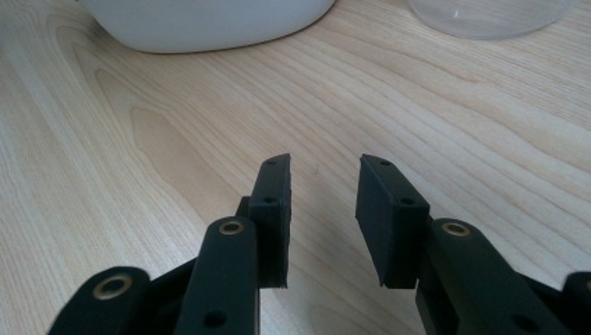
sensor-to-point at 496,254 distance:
2.4in
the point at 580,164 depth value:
4.7in
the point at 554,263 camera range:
4.1in
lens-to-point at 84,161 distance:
6.9in
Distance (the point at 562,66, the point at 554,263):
3.8in
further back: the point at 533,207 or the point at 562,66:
the point at 562,66
